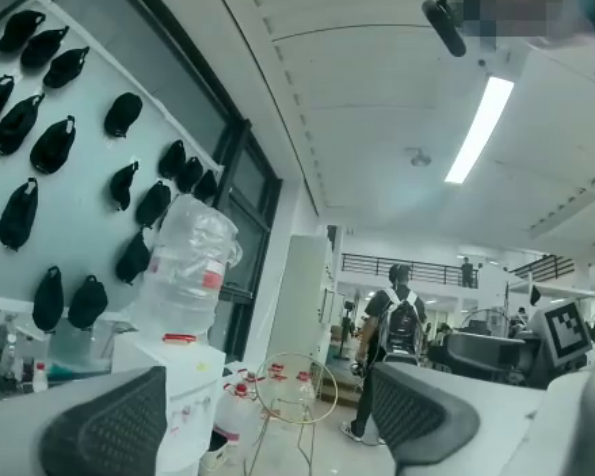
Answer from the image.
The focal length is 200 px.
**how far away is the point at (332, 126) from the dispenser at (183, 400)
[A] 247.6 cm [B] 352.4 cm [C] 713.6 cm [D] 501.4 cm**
A

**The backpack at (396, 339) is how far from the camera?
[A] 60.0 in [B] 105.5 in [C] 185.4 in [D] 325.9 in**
A

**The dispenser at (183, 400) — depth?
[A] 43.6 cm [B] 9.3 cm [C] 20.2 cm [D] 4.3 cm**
A

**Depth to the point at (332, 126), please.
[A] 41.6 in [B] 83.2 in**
B

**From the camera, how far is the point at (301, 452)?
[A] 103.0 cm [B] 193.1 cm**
A

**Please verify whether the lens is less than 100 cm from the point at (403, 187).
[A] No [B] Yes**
A

